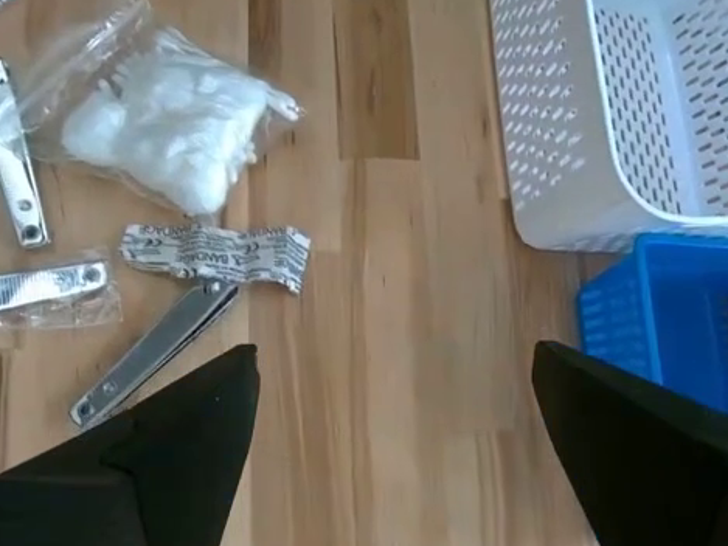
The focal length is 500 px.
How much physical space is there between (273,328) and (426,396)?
0.08 metres

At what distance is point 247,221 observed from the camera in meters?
0.23

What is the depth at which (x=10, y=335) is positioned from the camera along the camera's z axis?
7.75 inches

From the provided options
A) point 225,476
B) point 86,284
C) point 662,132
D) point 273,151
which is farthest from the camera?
point 662,132

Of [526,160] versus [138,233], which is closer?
[138,233]

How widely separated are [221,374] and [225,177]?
138 millimetres

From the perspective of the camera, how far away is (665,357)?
277mm

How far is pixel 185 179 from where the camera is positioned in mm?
200

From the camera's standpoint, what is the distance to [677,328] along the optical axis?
282mm

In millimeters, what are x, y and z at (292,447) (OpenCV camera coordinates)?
(-32, 77, 219)

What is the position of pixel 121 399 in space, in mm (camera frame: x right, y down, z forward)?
(-98, 51, 200)

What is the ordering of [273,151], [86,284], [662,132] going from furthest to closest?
[662,132], [273,151], [86,284]

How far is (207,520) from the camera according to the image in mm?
78

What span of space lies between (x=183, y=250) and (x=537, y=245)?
0.17m

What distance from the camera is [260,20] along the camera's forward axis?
0.26m

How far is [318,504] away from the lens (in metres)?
0.22

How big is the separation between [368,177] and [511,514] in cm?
17.9

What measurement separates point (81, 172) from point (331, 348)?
0.14m

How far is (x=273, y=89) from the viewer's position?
251 millimetres

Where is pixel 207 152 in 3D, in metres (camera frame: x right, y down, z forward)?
(-0.064, -0.049, 0.204)

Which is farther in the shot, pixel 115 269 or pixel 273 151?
pixel 273 151

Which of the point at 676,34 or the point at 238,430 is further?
the point at 676,34

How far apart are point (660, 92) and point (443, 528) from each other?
292mm
